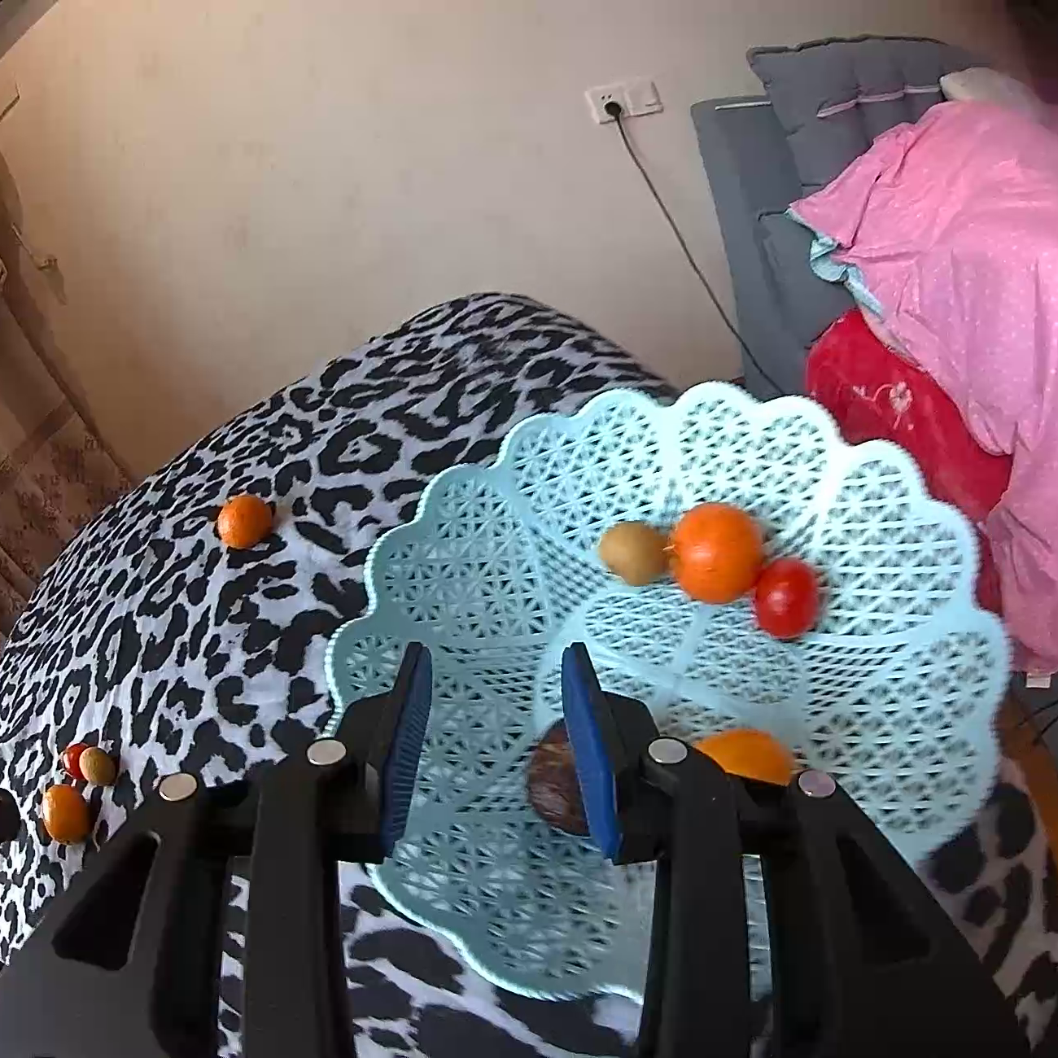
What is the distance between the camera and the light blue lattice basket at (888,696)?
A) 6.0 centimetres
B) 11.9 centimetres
B) 11.9 centimetres
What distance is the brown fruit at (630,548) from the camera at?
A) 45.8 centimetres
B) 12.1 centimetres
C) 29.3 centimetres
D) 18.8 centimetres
D) 18.8 centimetres
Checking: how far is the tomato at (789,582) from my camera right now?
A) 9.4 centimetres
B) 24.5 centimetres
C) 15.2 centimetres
C) 15.2 centimetres
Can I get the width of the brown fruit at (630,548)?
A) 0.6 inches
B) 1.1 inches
B) 1.1 inches
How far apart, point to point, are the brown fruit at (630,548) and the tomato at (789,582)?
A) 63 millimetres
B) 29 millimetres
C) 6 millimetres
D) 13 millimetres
A) 63 millimetres
